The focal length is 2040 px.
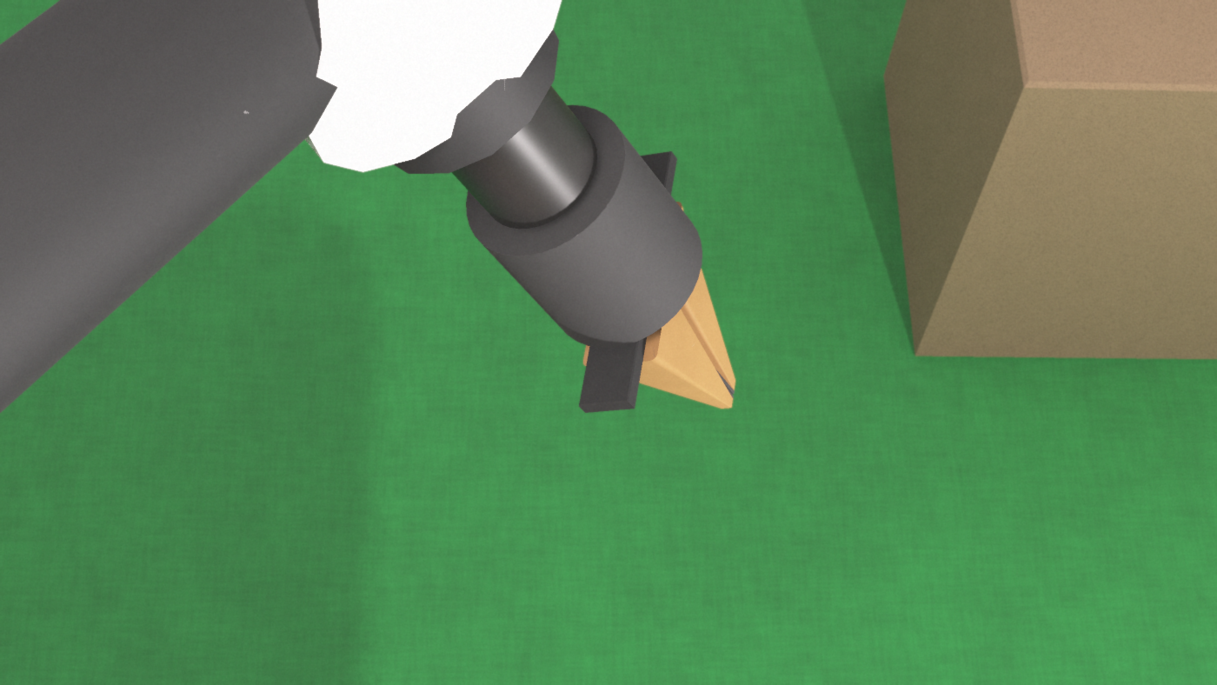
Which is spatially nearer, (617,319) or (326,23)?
(326,23)

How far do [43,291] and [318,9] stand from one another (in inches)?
4.48

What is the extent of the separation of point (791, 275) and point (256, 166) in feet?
5.499

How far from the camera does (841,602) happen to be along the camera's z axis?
2004 millimetres

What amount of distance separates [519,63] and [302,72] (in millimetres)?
90

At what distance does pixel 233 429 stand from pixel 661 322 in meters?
1.402

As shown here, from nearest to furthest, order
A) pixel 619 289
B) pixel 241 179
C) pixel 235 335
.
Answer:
1. pixel 241 179
2. pixel 619 289
3. pixel 235 335

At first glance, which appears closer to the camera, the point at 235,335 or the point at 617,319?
the point at 617,319

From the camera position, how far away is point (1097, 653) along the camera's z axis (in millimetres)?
1996

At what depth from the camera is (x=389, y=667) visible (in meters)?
1.941

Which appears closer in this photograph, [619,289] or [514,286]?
[619,289]

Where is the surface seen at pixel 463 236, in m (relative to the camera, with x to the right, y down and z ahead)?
(-0.155, -0.113, 2.183)

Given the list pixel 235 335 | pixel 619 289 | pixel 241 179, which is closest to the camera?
pixel 241 179

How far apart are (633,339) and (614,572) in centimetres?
131.0

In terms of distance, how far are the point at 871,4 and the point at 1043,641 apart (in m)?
0.792

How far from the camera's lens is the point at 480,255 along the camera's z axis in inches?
85.55

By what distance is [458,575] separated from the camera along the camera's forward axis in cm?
199.1

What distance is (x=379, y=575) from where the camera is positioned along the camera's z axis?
1986mm

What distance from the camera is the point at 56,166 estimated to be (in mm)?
480

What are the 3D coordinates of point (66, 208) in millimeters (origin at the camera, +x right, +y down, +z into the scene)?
(-127, -32, 480)

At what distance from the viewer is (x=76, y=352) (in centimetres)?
208.4

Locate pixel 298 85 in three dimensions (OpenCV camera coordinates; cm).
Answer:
(-8.1, -6.7, 53.6)

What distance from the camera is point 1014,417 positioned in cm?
211.9
